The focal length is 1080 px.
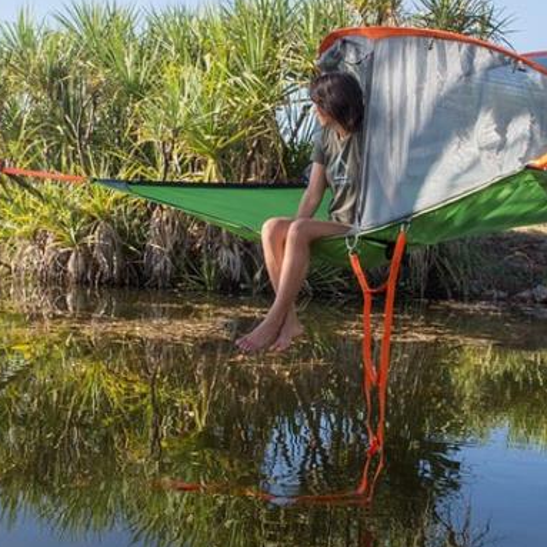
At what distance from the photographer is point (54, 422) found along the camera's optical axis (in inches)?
203

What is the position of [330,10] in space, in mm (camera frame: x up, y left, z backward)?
(2494, -545, -10161)

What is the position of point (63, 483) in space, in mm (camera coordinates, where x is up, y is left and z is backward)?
(-801, 803, -4175)

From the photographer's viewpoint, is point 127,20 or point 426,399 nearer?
point 426,399

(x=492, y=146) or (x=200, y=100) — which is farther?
(x=200, y=100)

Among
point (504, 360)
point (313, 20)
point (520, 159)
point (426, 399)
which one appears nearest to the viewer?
point (520, 159)

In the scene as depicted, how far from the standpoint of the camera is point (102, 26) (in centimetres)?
1159

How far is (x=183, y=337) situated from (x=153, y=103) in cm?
377

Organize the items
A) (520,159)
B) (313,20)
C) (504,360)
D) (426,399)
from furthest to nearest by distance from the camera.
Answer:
1. (313,20)
2. (504,360)
3. (426,399)
4. (520,159)

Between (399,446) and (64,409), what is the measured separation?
65.8 inches

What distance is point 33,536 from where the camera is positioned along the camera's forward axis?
11.7 ft

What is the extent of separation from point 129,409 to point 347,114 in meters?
2.10

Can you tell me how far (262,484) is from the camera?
4291 mm

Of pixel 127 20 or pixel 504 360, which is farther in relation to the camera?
pixel 127 20

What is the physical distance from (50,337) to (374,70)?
13.3 ft

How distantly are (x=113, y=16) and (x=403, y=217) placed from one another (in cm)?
825

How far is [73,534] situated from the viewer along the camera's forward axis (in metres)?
3.62

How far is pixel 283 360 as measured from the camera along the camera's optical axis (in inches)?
278

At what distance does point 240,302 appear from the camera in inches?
392

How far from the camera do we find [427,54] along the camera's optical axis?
4.14m

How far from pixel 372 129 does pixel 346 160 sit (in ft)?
0.54

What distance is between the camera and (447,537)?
12.5ft

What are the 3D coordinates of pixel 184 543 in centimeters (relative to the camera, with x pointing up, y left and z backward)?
(-88, 29, -360)
